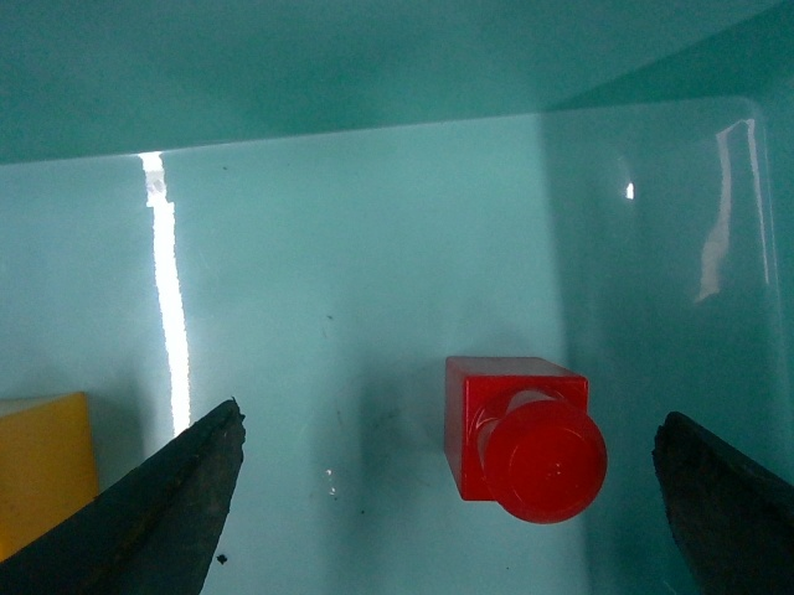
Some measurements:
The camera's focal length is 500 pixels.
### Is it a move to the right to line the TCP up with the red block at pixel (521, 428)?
yes

